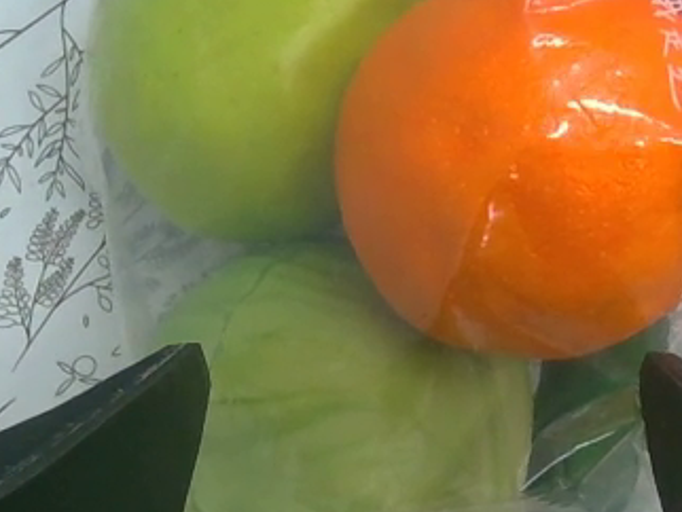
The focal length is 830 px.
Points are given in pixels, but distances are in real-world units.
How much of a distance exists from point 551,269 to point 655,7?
4.7 centimetres

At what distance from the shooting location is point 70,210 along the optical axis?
23.1 cm

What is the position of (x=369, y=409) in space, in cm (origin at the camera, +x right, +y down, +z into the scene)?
(0.6, 3.0, 16.5)

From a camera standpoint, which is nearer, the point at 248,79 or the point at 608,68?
the point at 608,68

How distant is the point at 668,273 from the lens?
5.24 inches

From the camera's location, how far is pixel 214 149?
0.169m

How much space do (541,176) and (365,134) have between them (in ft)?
0.110

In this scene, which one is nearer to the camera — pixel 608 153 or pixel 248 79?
pixel 608 153

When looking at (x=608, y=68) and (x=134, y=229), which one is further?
(x=134, y=229)

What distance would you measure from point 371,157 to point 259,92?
0.034 metres

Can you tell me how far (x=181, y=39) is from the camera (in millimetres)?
169

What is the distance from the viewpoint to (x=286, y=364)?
17.1cm

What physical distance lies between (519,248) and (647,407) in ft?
0.125

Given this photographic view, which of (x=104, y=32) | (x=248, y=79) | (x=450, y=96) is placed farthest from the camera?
(x=104, y=32)

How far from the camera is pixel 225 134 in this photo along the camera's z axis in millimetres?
168

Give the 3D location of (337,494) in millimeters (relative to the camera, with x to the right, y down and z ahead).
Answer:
(0, 48, 166)

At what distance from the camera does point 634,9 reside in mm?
131

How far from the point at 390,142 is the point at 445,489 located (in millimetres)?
72

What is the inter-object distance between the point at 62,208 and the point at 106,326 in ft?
0.111

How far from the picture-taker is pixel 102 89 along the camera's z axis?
184 millimetres

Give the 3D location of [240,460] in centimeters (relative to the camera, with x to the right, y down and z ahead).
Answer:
(-2.0, 4.2, 17.3)

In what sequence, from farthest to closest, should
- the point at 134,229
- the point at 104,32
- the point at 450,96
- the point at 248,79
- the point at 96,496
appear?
the point at 134,229 > the point at 104,32 > the point at 248,79 > the point at 450,96 > the point at 96,496

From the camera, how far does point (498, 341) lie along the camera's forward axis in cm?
14.5
